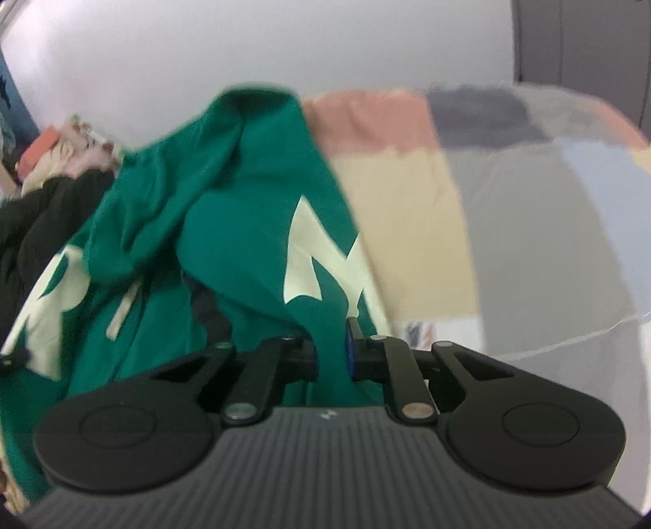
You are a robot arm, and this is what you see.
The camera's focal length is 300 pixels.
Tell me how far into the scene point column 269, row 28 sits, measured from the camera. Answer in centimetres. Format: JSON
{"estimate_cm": 112.9}
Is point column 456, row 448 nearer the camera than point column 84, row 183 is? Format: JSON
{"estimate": true}
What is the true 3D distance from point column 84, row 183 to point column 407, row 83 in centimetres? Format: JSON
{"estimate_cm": 142.8}
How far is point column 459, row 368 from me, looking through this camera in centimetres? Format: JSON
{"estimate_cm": 7.3}
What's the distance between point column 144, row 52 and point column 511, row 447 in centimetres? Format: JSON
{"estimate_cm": 194.7}
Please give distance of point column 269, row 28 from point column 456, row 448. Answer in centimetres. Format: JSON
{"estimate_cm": 160.1}
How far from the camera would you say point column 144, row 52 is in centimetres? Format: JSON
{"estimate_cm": 115.5}
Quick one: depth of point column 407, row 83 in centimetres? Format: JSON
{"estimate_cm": 131.2}
